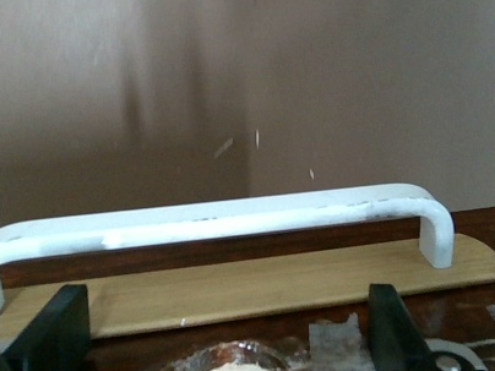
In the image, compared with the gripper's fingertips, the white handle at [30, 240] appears higher.
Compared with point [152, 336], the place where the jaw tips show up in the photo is higher.
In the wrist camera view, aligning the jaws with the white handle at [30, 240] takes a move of 6.2 cm to the left and 2.5 cm up.
